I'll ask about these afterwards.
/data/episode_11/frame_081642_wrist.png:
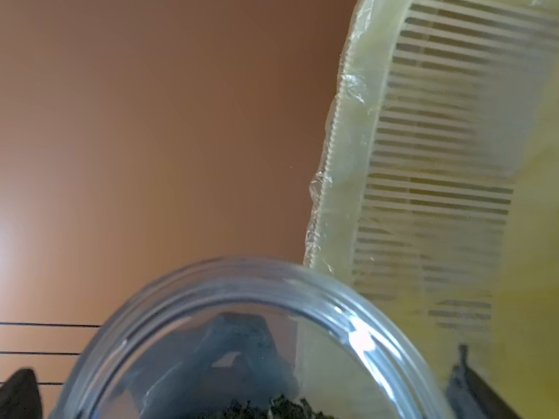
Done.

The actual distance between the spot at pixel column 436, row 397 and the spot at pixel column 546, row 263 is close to 0.21 metres.
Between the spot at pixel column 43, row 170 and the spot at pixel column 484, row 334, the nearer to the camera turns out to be the spot at pixel column 484, row 334.
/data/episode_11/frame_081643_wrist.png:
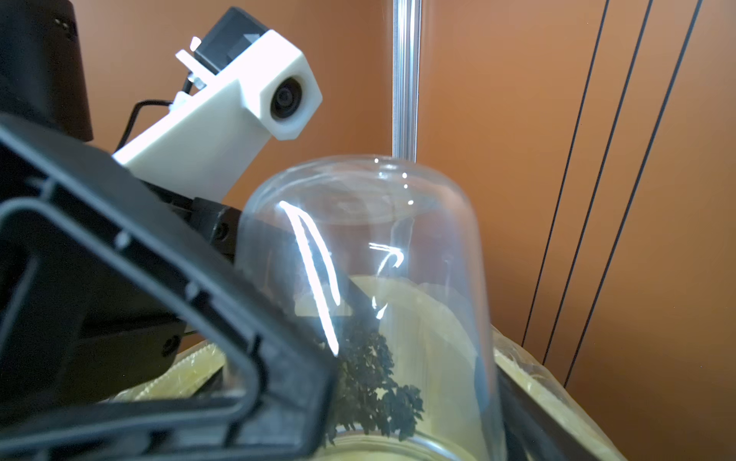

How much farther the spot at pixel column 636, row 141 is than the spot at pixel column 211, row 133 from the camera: 0.19 metres.
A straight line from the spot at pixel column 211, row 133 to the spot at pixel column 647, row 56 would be 0.43 metres long.
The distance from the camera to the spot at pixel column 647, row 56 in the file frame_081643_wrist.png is 0.28 metres.
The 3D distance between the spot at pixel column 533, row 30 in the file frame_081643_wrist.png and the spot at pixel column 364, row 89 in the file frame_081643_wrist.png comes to 0.31 metres.
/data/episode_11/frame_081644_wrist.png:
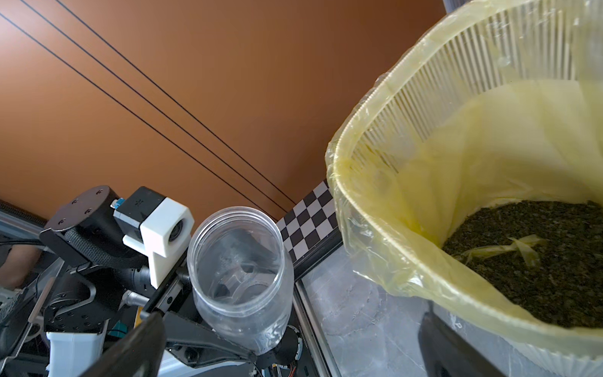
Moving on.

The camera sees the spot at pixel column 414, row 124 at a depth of 0.31 metres.
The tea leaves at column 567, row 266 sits 0.32 metres from the camera.
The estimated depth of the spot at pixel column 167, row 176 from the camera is 0.59 metres.
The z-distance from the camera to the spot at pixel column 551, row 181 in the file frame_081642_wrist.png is 0.26 metres.
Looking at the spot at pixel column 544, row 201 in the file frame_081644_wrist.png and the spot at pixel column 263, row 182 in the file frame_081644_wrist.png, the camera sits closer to the spot at pixel column 544, row 201 in the file frame_081644_wrist.png.
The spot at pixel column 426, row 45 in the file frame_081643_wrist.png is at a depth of 0.54 metres.
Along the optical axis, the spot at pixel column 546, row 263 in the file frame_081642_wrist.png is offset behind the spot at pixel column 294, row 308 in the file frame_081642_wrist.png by 0.17 metres.
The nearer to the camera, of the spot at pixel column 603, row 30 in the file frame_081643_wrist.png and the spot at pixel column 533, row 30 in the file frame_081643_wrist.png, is the spot at pixel column 603, row 30 in the file frame_081643_wrist.png.
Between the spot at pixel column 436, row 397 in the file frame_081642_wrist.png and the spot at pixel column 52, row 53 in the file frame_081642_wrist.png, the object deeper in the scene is the spot at pixel column 52, row 53 in the file frame_081642_wrist.png.
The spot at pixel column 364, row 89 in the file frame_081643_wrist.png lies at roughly 0.56 metres from the camera.
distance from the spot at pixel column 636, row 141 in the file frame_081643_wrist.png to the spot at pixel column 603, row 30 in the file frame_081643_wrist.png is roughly 0.13 metres
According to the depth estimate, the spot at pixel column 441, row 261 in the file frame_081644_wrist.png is 0.16 metres from the camera.
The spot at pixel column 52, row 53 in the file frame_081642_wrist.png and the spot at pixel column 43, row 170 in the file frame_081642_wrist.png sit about 0.13 metres from each other.
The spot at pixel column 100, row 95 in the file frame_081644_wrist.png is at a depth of 0.47 metres.
